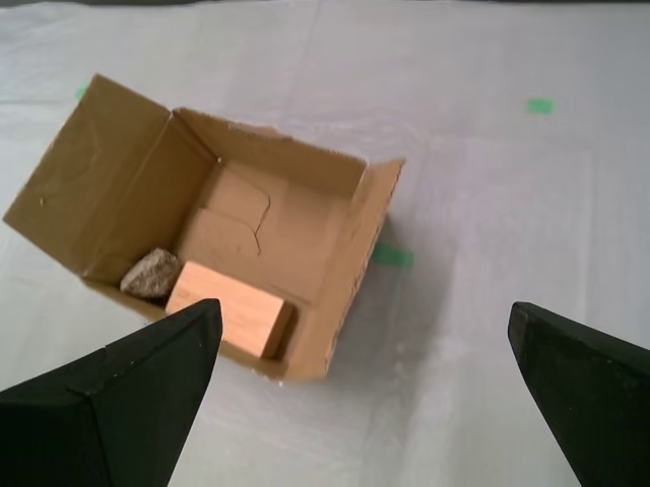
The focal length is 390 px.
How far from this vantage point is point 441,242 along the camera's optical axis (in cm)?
42.4

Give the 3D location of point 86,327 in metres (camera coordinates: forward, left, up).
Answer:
(0.485, 0.303, -0.102)

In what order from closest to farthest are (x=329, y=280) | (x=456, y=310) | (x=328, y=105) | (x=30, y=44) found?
(x=329, y=280) < (x=456, y=310) < (x=328, y=105) < (x=30, y=44)

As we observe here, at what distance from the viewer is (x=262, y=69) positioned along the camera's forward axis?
1.827 feet

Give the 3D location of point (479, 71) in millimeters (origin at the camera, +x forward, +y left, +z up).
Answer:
(481, -184, 215)

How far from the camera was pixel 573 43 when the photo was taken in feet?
1.53

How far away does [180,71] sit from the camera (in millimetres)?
590

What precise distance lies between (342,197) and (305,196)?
46 mm

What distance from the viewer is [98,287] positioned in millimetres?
382

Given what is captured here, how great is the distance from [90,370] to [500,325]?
1.268 ft

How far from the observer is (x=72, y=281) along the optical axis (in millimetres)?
510

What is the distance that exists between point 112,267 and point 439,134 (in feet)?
1.29

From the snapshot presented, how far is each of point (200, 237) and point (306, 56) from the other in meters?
0.29

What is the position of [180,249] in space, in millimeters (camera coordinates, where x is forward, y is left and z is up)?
(479, 183, -4)

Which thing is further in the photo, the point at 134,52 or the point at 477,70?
the point at 134,52

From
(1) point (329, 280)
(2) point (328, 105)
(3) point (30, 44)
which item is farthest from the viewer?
(3) point (30, 44)

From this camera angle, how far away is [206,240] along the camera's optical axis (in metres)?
0.47

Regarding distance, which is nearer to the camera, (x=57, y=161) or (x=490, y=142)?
(x=57, y=161)

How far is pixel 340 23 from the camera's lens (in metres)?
0.55

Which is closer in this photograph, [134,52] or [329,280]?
[329,280]

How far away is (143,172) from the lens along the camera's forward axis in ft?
1.34

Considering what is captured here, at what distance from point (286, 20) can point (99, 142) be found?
13.82 inches

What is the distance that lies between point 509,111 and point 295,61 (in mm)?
292
